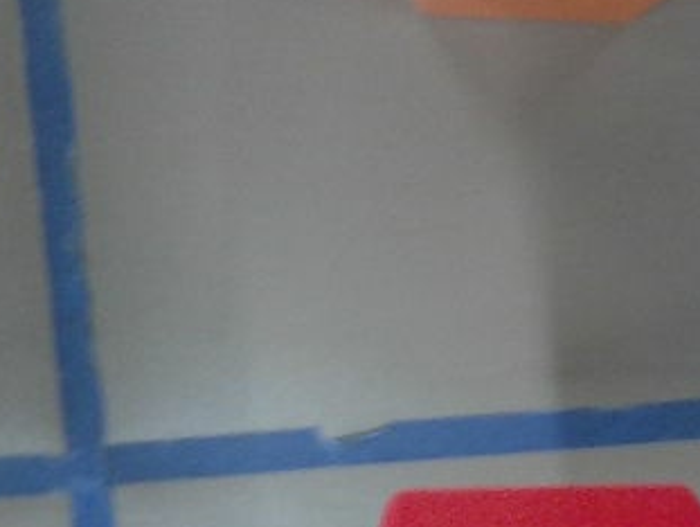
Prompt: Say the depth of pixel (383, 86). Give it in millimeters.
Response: 237 mm

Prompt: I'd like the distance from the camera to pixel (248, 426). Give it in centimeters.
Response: 24.7 cm

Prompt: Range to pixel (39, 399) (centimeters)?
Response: 25.1 cm

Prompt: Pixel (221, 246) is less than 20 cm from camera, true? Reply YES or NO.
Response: NO

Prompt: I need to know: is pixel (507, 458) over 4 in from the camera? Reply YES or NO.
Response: YES

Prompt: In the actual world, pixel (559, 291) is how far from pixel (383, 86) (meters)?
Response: 0.061 m

